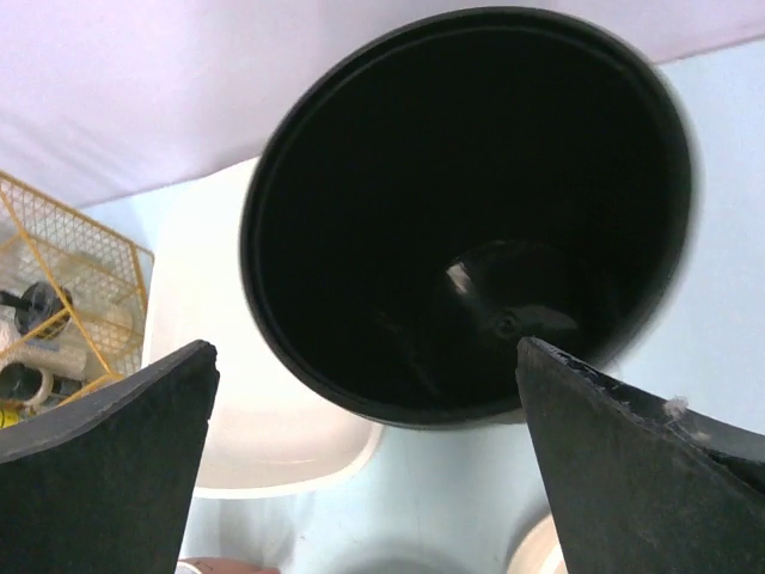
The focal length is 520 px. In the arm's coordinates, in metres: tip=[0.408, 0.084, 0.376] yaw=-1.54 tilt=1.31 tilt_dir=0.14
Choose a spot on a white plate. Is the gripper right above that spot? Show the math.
White plate: pixel (287, 443)
Where the gripper would land: (444, 403)
Offset right in the picture ≈ -0.239 m
Offset up in the picture ≈ 0.023 m, after correcting for the viewing angle (in raw pixels, the point is below the landing spot)
Picture right, in the arm's axes = (cos(yaw), sin(yaw)) = (cos(-1.54), sin(-1.54)) = (0.031, -1.000)
Picture up, in the arm's axes = (-sin(yaw), cos(yaw)) = (1.000, 0.031)
Move = offset right · picture right + offset up · picture up = -0.239 · (0.031, -1.000) + 0.023 · (1.000, 0.031) = (0.016, 0.240) m
New position = tip + move = (0.408, 0.084) + (0.016, 0.240) = (0.424, 0.324) m
Length of the move = √(0.016² + 0.240²) = 0.241 m
Lined up (within 0.02 m)? 0.241 ≥ 0.02, so no
